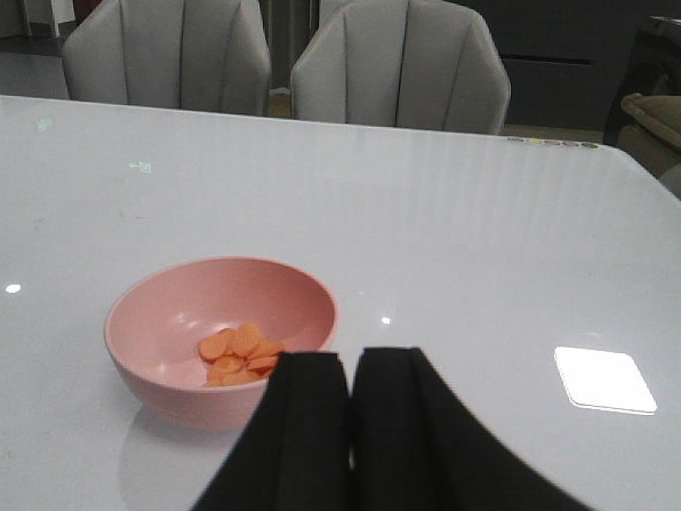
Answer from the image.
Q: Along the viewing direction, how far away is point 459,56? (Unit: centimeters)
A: 118.6
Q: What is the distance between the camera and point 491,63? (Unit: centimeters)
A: 113.3
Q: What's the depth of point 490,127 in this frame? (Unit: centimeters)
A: 113.9
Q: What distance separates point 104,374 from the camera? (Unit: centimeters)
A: 36.3
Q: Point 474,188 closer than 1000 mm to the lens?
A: yes
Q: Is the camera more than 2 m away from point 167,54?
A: no
